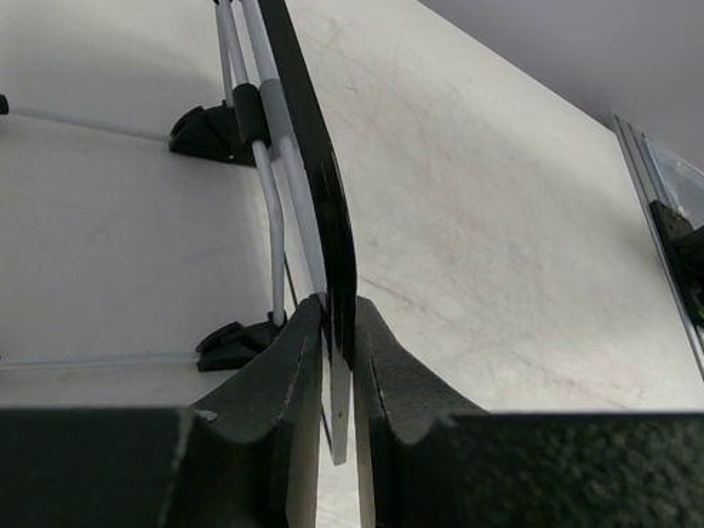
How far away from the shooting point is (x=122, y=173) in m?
0.326

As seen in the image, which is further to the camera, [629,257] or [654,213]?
[654,213]

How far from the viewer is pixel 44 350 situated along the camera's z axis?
0.820 feet

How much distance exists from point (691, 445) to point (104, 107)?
376 millimetres

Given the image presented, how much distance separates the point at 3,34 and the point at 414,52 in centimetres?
42.6

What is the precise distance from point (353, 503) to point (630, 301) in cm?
39.9

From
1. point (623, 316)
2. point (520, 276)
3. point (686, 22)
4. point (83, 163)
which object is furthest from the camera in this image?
point (686, 22)

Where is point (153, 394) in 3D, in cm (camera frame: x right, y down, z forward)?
(-9.4, 6.2, 26.5)

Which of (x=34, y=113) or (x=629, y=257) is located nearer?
(x=34, y=113)

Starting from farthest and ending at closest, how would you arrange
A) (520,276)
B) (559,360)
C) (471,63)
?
(471,63), (520,276), (559,360)

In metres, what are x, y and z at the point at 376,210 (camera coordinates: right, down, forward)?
(0.019, -0.041, 0.431)

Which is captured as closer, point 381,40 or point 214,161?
point 214,161

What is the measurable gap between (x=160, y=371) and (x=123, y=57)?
0.764 ft

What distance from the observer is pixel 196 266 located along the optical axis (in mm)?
317

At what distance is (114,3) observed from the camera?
409 millimetres

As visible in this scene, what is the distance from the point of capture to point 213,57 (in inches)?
17.09

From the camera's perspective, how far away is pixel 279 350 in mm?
105

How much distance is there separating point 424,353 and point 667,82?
27.87 inches

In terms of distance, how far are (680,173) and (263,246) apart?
0.791m

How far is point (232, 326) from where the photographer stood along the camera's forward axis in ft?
0.925

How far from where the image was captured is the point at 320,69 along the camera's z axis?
19.97 inches

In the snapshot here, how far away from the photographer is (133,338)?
27.4 centimetres

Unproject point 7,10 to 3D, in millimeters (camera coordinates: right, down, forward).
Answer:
(-222, -163, 350)
